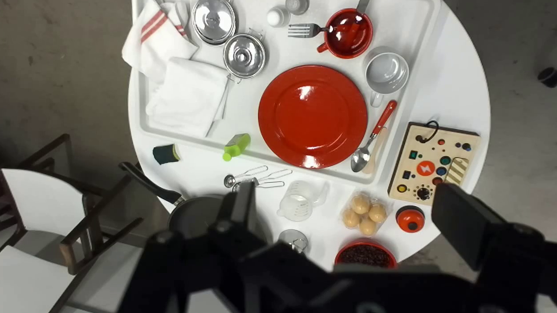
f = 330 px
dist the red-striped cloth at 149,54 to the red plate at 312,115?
Somewhere around 40.2 cm.
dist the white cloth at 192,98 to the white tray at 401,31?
Somewhere around 49.1 cm.
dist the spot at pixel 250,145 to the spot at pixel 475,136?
Somewhere around 52.2 cm.
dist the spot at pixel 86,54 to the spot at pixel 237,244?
Somewhere around 186.4 cm.
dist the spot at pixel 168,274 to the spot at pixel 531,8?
Somewhere around 154.1 cm.
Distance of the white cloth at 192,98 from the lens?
Approximately 79.5 cm.
